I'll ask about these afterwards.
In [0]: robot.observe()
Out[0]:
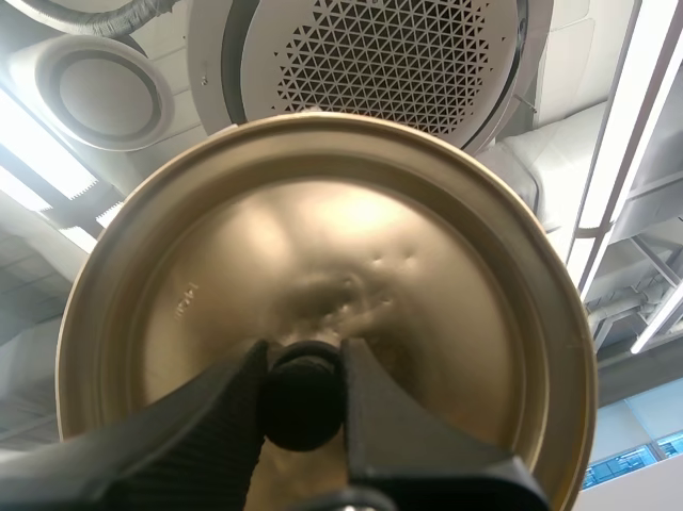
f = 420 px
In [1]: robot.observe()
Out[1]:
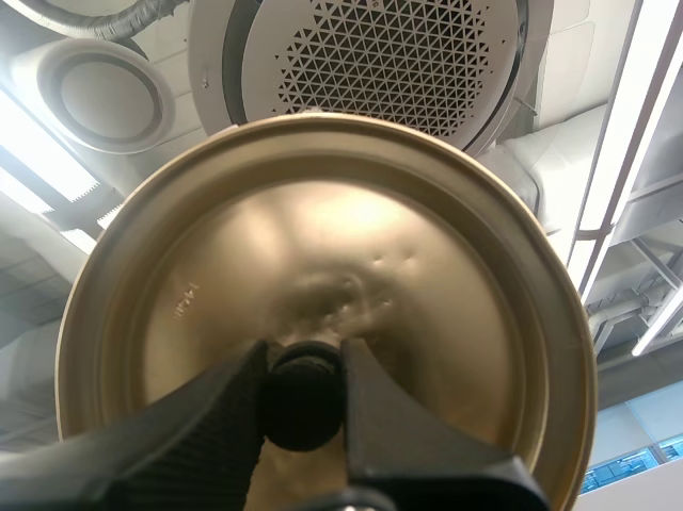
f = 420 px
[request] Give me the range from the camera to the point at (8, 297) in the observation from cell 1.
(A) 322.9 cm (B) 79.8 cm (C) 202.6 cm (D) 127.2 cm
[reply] C
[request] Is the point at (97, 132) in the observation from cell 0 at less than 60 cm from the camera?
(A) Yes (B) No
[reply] B
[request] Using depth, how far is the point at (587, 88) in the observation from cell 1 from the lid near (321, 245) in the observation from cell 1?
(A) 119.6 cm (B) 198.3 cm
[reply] B
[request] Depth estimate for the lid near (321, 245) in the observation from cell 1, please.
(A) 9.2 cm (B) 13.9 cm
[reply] B
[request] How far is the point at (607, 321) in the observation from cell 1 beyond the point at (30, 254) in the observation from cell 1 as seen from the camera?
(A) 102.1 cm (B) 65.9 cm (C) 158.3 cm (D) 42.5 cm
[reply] A
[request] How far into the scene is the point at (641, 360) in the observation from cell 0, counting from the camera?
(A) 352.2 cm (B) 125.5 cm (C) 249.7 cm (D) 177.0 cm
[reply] A
